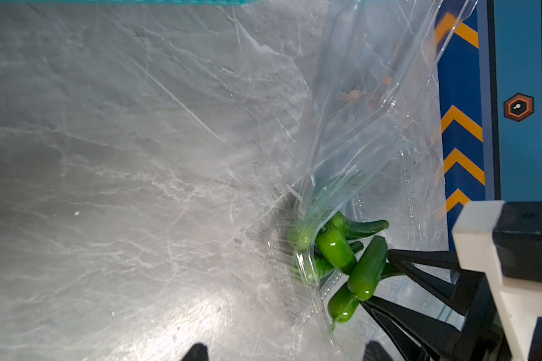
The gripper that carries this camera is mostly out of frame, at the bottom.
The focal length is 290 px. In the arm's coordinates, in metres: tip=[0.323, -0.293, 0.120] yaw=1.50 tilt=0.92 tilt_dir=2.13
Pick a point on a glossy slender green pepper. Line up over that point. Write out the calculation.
Glossy slender green pepper: pixel (344, 303)
Going straight down, the gripper lands at: (160, 292)
Offset right in the picture ~ 0.148 m
Offset up in the picture ~ -0.036 m
Picture right, in the arm's axes = (cos(yaw), sin(yaw)) = (cos(1.50), sin(1.50)) = (0.071, 0.997)
Picture up, in the arm's axes = (-sin(yaw), cos(yaw)) = (-0.997, 0.071)
Move = offset right * picture right + offset up * picture up = 0.148 * (0.071, 0.997) + (-0.036) * (-0.997, 0.071) = (0.046, 0.145) m
Target = tip + move = (0.323, -0.293) + (0.046, 0.145) = (0.369, -0.148) m
Length of the move = sqrt(0.046**2 + 0.145**2) = 0.152 m
Lined up already (within 0.02 m)? 0.152 >= 0.02, so no
